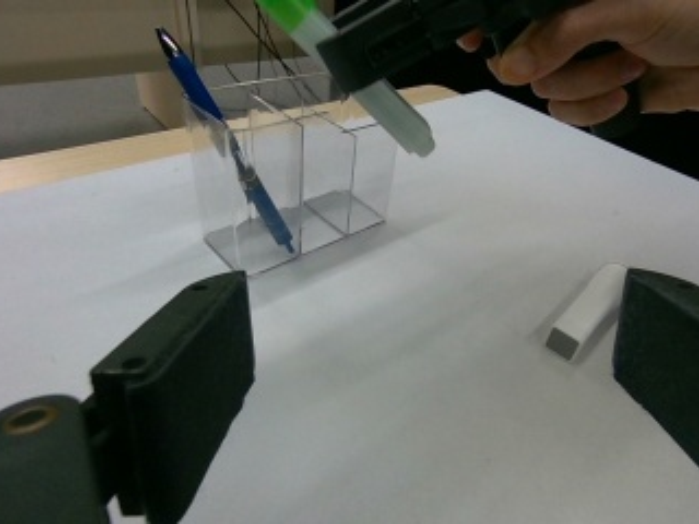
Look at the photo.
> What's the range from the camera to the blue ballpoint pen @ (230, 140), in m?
Looks like 0.245 m.
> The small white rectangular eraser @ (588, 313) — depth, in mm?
The depth is 288 mm.
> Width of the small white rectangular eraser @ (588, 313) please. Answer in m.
0.020 m
